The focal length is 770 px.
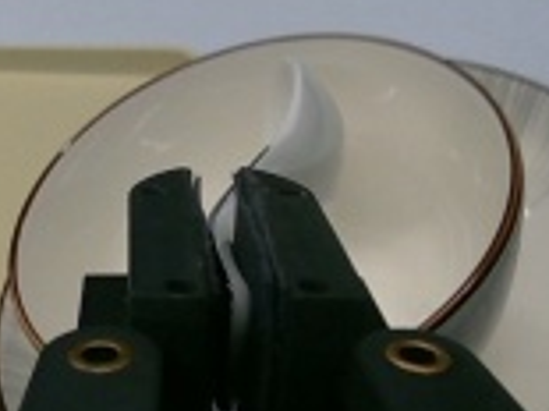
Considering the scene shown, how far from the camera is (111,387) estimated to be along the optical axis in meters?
0.067

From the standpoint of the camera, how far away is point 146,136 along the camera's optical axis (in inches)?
8.23

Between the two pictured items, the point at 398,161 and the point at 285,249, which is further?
the point at 398,161

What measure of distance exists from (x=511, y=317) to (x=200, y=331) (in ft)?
0.504

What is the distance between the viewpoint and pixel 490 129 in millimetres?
174

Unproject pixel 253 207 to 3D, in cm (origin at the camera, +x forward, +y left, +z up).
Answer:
(10.0, 0.3, 0.0)

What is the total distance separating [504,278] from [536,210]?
0.073 m

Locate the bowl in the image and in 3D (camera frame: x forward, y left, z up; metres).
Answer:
(426, 168), at (0.182, -0.033, 0.008)

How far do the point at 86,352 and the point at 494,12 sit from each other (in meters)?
0.303

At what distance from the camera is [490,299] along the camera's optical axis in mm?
166

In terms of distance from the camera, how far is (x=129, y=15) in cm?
41.3

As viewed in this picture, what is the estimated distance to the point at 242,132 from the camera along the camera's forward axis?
208 mm

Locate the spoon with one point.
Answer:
(309, 115)

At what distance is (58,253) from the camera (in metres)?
0.185

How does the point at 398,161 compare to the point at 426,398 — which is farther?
the point at 398,161

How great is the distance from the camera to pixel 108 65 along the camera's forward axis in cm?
36.6

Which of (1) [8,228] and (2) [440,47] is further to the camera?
(2) [440,47]

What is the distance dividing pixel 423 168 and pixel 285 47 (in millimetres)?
53

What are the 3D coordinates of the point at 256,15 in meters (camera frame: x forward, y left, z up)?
(0.384, 0.010, 0.094)
